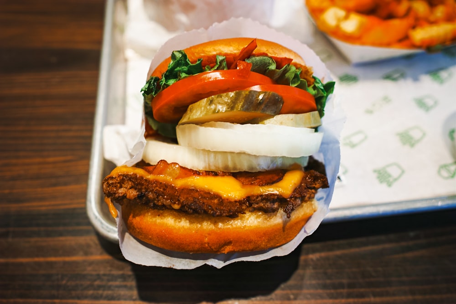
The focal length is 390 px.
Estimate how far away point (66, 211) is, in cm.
25.8
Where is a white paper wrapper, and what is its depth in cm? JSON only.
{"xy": [323, 155], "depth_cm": 23.9}
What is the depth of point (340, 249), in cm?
24.6
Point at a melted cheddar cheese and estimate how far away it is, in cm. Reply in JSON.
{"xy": [223, 183], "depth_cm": 19.0}
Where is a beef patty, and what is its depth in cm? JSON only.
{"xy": [207, 198], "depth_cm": 18.6}
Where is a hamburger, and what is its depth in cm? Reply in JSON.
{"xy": [225, 150], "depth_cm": 19.4}
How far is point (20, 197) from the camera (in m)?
0.265
